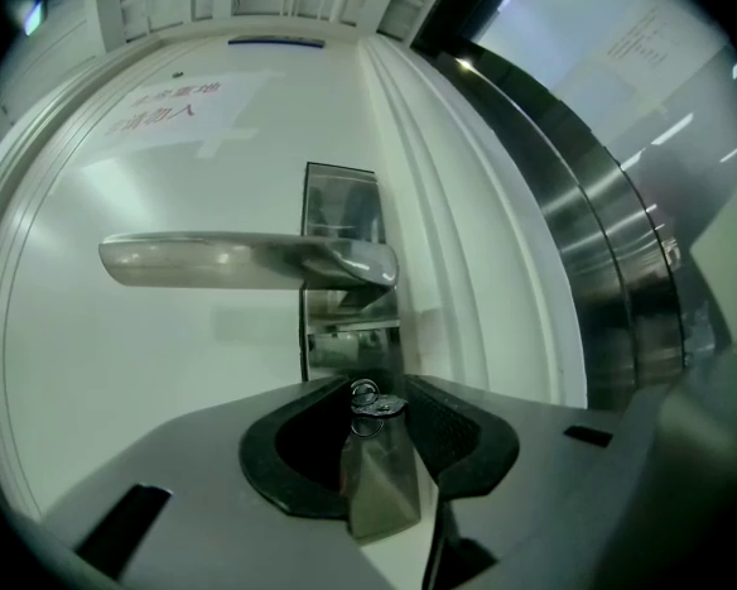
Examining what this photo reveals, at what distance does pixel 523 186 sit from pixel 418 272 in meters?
0.319

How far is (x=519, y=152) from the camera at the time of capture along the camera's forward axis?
277 millimetres

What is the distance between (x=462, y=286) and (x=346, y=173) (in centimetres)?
14.0

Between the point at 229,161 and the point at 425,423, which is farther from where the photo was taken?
the point at 229,161

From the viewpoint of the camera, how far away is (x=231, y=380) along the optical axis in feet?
0.305

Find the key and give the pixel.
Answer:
[375, 402]

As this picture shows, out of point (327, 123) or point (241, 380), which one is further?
point (327, 123)

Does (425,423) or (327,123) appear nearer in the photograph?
(425,423)

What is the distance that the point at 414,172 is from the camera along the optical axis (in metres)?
0.151

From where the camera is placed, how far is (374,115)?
0.205 meters

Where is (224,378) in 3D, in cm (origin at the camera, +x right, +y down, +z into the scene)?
(-8.4, 4.9, 9.2)

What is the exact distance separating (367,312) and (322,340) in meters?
0.032

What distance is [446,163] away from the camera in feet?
0.499

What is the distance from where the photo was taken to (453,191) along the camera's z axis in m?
0.143

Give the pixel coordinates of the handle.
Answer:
[242, 260]

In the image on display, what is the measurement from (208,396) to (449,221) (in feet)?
0.666

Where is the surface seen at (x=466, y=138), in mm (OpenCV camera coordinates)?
(115, -183, 168)

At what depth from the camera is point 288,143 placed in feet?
0.495

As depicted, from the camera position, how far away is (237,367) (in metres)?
0.096
